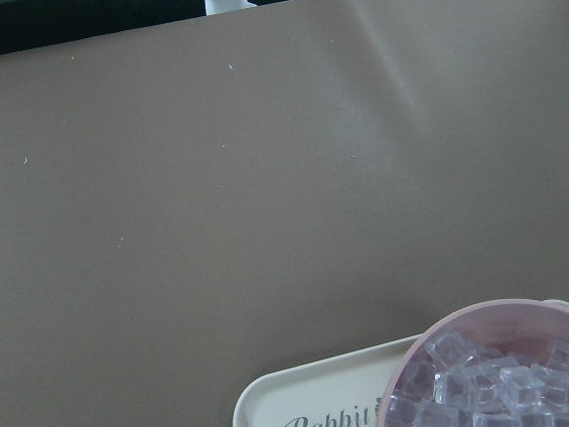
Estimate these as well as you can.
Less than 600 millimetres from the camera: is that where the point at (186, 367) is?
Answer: yes
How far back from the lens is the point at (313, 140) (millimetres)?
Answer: 456 millimetres
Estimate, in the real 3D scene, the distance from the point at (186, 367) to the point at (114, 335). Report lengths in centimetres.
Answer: 6.3 centimetres
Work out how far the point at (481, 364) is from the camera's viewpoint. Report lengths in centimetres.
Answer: 32.0 centimetres
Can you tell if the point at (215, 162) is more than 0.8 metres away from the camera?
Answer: no
